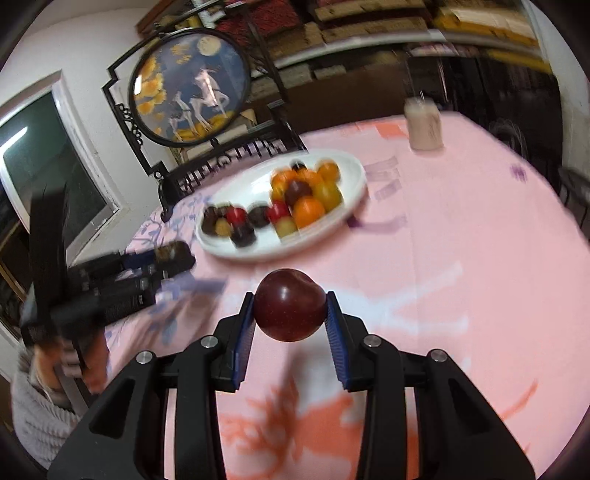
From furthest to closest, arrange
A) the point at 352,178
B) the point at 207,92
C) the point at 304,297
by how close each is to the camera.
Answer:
the point at 207,92 > the point at 352,178 > the point at 304,297

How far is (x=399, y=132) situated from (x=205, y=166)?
0.472m

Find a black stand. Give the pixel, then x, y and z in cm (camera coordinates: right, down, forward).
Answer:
(192, 92), at (-23.1, -34.2, 40.6)

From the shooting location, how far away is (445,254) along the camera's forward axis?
0.574ft

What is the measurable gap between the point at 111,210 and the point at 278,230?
1.447m

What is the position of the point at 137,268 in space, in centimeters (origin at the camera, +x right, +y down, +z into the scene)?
(-16.0, 2.9, 19.4)

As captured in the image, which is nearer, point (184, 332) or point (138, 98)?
point (184, 332)

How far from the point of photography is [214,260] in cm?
29.9

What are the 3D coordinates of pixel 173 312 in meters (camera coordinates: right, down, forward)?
(-0.150, 0.091, 0.249)

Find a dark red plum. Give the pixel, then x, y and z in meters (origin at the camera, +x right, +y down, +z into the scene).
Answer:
[288, 309], at (-0.002, 0.031, 0.101)

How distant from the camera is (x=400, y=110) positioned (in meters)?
0.889

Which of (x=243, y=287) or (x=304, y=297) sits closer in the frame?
(x=304, y=297)

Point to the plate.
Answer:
(325,229)

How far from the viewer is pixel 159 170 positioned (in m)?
0.501

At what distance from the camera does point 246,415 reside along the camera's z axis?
0.131 meters

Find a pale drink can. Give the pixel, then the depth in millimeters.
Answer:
(423, 126), 298 millimeters

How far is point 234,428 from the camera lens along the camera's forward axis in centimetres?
12.3

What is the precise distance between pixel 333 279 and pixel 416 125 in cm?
30.3

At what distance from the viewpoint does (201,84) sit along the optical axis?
15.77 inches

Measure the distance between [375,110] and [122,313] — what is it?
1200 mm

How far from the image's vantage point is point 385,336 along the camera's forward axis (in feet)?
0.488
